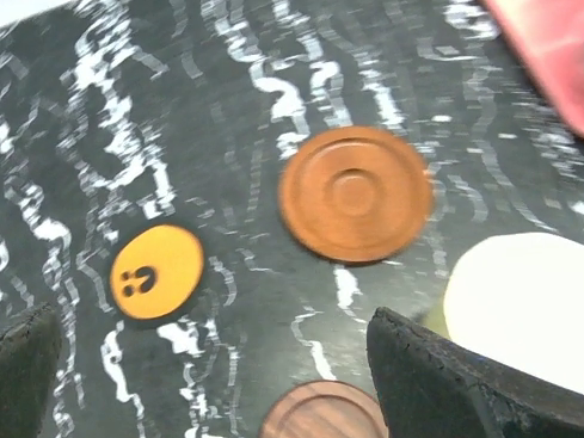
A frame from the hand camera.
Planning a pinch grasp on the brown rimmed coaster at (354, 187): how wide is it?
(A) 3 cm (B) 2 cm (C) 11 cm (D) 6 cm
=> C
